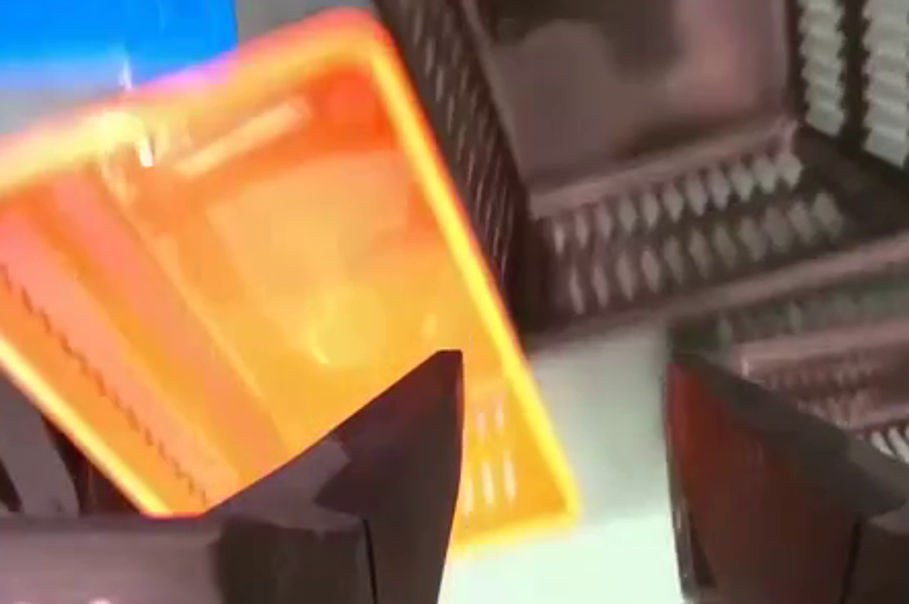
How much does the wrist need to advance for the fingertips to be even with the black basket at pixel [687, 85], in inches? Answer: 3.9
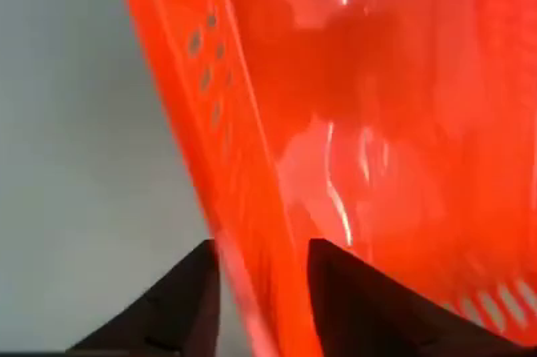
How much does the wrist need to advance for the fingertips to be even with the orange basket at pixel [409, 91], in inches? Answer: 1.3
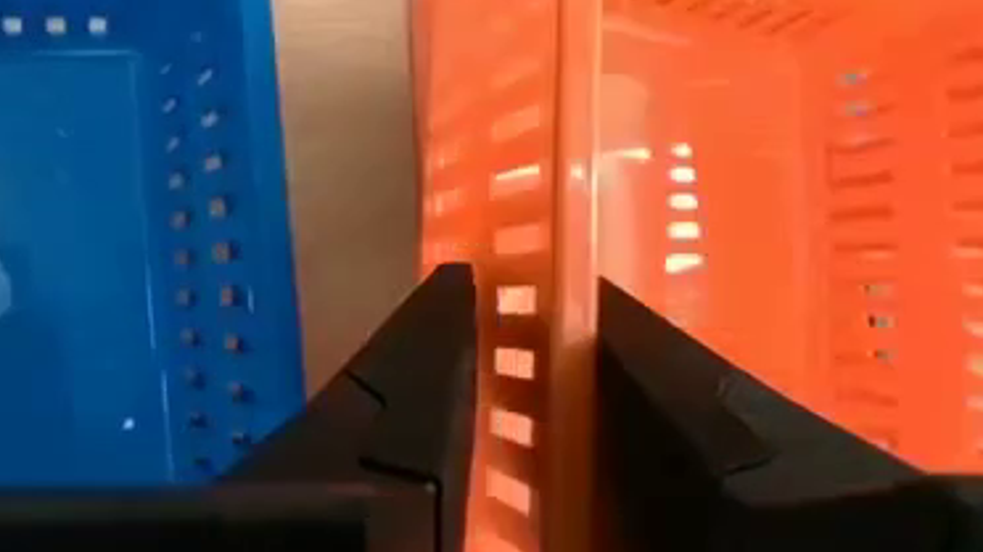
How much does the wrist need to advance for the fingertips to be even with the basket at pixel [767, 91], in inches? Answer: 3.4
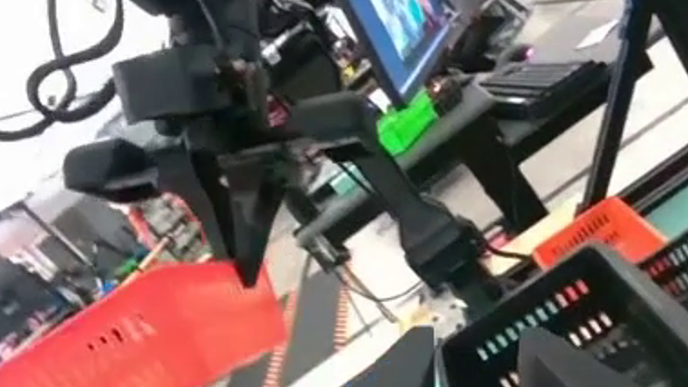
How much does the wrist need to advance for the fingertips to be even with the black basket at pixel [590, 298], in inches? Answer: 8.1
